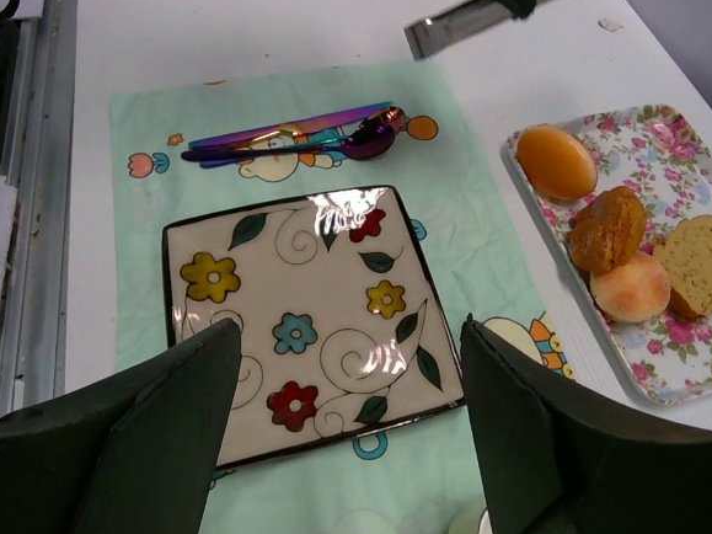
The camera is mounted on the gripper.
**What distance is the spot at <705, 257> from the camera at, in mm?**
I'd say 414 mm.

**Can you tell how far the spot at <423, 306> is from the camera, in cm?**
The depth is 39.4 cm.

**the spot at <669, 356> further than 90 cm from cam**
no

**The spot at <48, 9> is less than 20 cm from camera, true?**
no

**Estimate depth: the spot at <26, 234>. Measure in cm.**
It's about 43.6 cm away.

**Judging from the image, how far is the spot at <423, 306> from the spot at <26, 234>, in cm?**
roughly 35.8 cm

